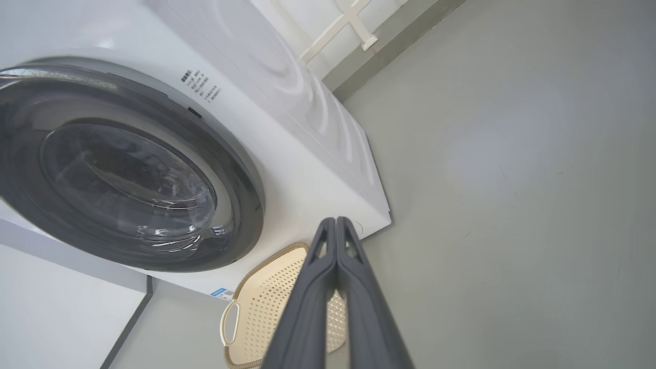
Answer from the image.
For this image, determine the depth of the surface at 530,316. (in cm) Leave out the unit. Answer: 29.3
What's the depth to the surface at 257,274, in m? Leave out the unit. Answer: 0.594
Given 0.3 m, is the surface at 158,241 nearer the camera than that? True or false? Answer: False
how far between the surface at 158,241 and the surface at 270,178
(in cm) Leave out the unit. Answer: 29.3
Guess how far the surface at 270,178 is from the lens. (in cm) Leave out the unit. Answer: 42.2
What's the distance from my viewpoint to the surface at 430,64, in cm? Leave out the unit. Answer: 78.5
